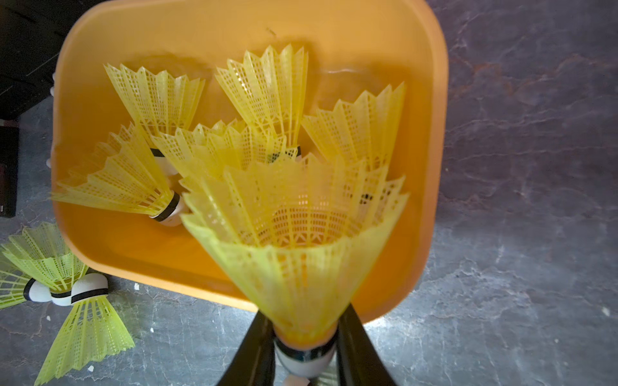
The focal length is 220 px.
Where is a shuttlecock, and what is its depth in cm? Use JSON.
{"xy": [119, 181], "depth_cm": 14.8}
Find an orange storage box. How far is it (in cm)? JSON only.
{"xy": [374, 43], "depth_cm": 12.9}
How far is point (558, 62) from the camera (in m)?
0.137
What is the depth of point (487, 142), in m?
0.148
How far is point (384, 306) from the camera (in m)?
0.103
